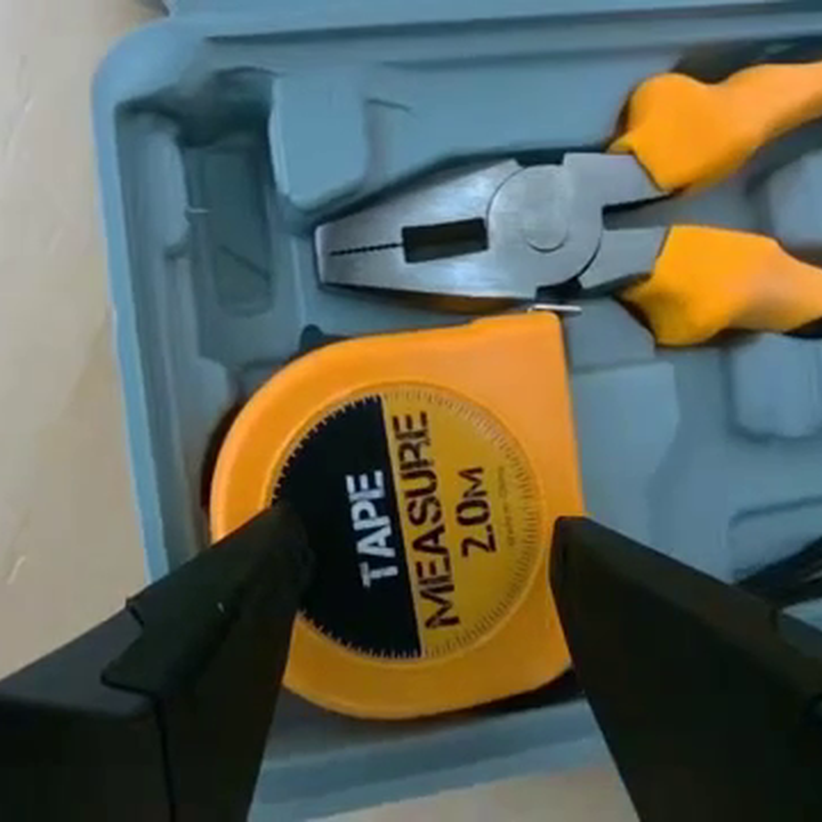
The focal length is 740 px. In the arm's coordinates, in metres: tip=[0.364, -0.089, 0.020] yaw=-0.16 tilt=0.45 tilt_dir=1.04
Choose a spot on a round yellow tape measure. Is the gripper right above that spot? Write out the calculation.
Round yellow tape measure: at (398, 514)
Where the gripper would land: (437, 546)
Error right in the image ≈ -0.006 m
Error up in the image ≈ 0.005 m
Image right, in the arm's axes = (cos(yaw), sin(yaw)) = (cos(-0.16), sin(-0.16)) = (0.987, -0.159)
Image up, in the arm's axes = (-sin(yaw), cos(yaw)) = (0.159, 0.987)
Move = error right · image right + error up · image up = -0.006 · (0.987, -0.159) + 0.005 · (0.159, 0.987) = (-0.005, 0.006) m
New position = tip + move = (0.364, -0.089) + (-0.005, 0.006) = (0.359, -0.083) m
Length of the move = √((-0.005)² + 0.006²) = 0.008 m
Lined up (within 0.02 m)? 0.008 < 0.02, so yes
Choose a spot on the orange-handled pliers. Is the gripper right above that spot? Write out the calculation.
Orange-handled pliers: at (715, 279)
Where the gripper would land: (437, 546)
Error right in the image ≈ 0.047 m
Error up in the image ≈ 0.042 m
Image right, in the arm's axes = (cos(yaw), sin(yaw)) = (cos(-0.16), sin(-0.16)) = (0.987, -0.159)
Image up, in the arm's axes = (-sin(yaw), cos(yaw)) = (0.159, 0.987)
Move = error right · image right + error up · image up = 0.047 · (0.987, -0.159) + 0.042 · (0.159, 0.987) = (0.053, 0.034) m
New position = tip + move = (0.364, -0.089) + (0.053, 0.034) = (0.417, -0.055) m
Length of the move = √(0.053² + 0.034²) = 0.063 m
Lined up (within 0.02 m)? 0.063 ≥ 0.02, so no
